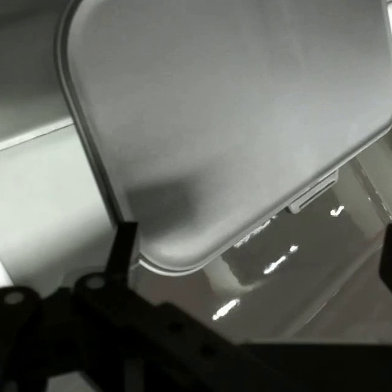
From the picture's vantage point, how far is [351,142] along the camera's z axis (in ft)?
0.85

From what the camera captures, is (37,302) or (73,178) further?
(73,178)

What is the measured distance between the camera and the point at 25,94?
292mm

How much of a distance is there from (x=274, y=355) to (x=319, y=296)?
11.85 inches

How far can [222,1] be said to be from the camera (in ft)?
0.62

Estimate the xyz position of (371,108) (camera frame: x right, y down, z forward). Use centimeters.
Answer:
(10.3, -5.2, 27.3)

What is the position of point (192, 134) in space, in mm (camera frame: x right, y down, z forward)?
(-2, -24, 179)

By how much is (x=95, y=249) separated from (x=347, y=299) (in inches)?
8.86

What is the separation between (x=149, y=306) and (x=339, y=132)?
18.5 centimetres

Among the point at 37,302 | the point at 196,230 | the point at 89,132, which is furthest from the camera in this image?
the point at 196,230

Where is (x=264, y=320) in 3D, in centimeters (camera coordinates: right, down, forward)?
(5.0, 9.2, 33.9)

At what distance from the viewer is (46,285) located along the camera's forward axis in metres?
0.26

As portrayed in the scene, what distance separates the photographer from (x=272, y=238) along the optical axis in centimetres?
37.1

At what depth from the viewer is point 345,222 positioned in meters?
0.42

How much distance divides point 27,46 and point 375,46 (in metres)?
0.23

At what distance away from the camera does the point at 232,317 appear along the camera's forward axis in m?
0.33

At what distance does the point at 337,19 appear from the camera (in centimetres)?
24.8

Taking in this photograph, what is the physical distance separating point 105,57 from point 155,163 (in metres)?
0.04

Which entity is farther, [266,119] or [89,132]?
[266,119]

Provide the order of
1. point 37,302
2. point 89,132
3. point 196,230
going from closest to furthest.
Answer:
point 37,302 → point 89,132 → point 196,230

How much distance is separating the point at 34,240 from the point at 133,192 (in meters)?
0.13

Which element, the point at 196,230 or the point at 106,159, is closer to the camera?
the point at 106,159

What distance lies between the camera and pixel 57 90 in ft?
1.00
